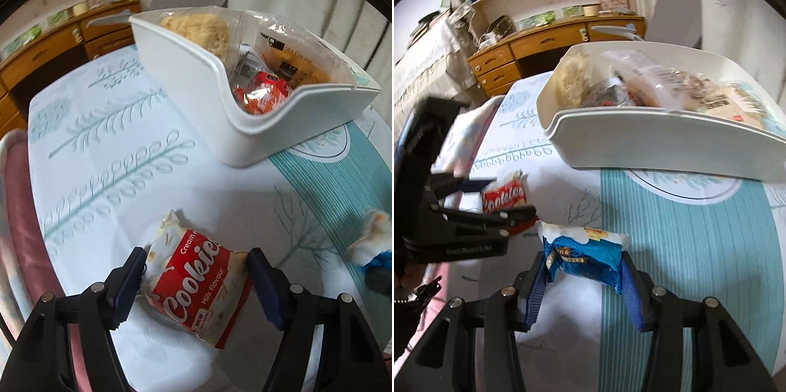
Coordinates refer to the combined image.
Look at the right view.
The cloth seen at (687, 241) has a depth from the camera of 16.1 centimetres.
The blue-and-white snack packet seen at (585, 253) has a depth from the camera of 10.6 centimetres.
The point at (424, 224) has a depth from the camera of 8.9 centimetres.
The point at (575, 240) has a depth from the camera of 11.1 centimetres.
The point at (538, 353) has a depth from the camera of 12.4 centimetres.
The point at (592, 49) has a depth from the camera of 25.9 centimetres.
